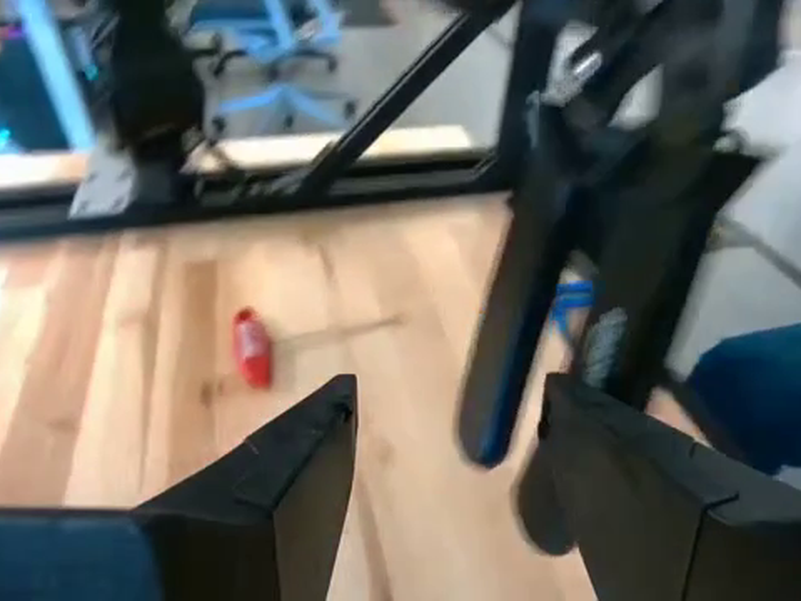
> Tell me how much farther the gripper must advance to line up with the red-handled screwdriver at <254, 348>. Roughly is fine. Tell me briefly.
Roughly 261 mm.
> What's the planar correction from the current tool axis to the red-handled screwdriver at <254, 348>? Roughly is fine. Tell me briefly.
Move 123 mm to the left and 108 mm down.
